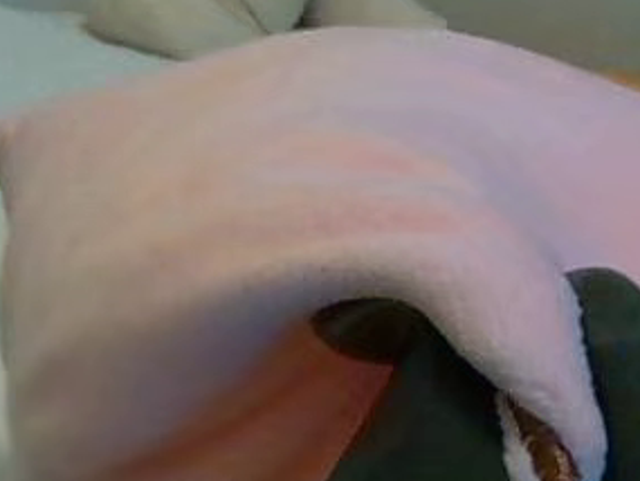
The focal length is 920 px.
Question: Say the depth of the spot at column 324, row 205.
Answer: Approximately 0.084m

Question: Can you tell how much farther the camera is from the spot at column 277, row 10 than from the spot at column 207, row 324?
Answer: Approximately 1.091m

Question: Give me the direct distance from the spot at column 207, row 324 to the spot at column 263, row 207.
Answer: Approximately 0.012m

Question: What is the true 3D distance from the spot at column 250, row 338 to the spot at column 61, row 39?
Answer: Approximately 1.083m

